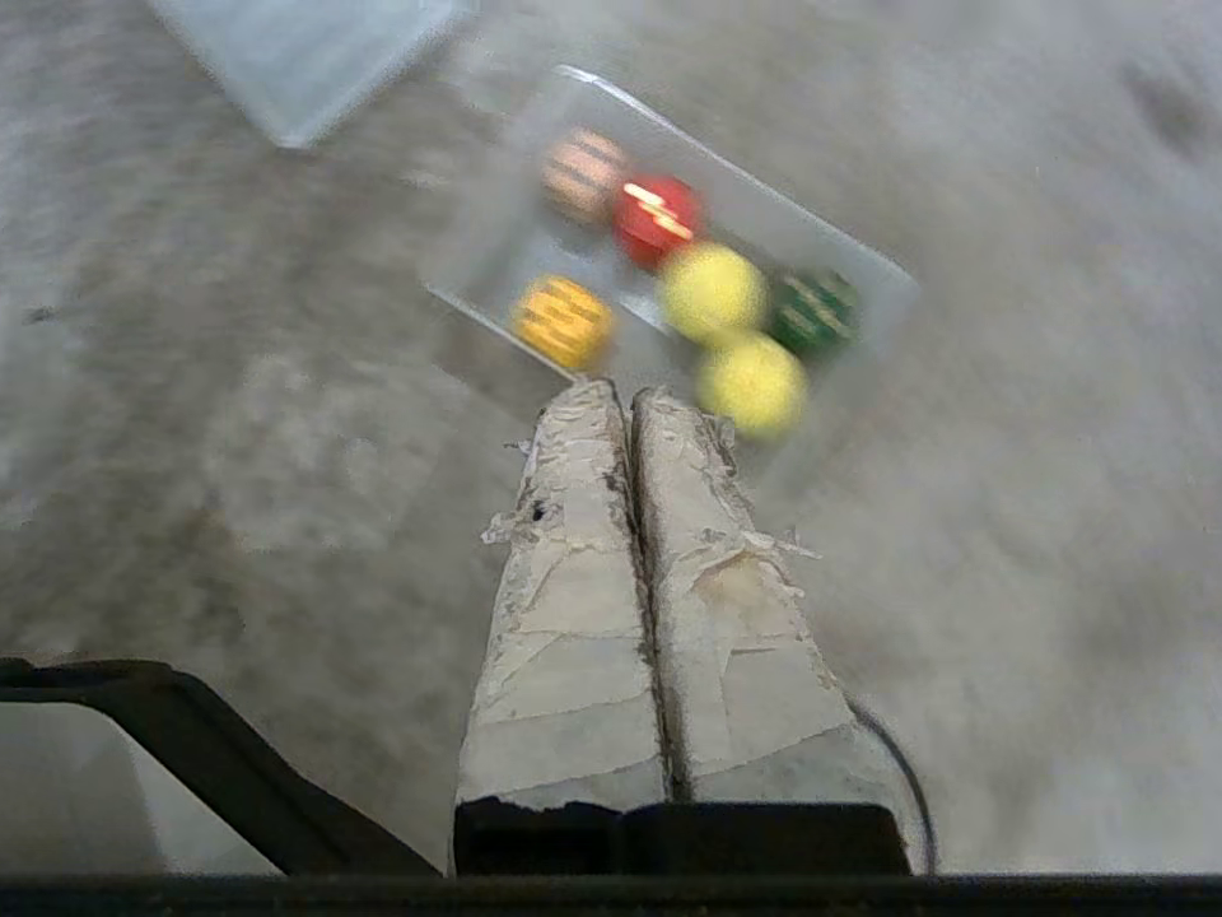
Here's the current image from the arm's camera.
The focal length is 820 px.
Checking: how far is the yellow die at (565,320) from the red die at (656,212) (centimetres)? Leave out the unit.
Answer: 9.3
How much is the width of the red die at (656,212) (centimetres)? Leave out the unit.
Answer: 5.9
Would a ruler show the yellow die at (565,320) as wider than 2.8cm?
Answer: Yes
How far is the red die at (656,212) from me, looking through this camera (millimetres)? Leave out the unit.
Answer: 540
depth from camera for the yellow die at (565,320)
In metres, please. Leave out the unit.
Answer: 0.538
